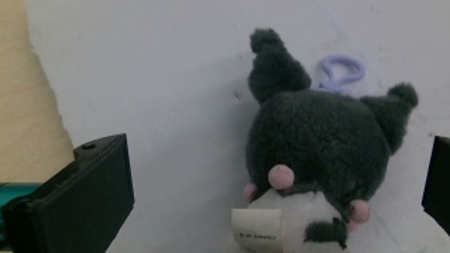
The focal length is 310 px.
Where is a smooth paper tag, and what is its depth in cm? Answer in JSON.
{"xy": [256, 222], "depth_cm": 10.6}
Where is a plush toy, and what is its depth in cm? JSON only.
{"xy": [325, 140], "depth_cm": 12.7}
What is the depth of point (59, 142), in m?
0.18
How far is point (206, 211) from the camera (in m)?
0.16
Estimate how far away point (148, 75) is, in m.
0.19
